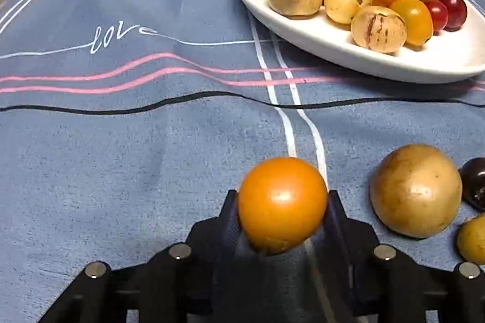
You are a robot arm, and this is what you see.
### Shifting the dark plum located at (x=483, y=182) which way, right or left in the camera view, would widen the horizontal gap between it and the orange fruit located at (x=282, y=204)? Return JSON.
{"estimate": "right"}

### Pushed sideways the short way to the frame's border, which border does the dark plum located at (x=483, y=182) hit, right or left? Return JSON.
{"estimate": "right"}

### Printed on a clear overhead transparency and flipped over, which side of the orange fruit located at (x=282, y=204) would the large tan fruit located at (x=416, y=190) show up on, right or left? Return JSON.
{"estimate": "left"}

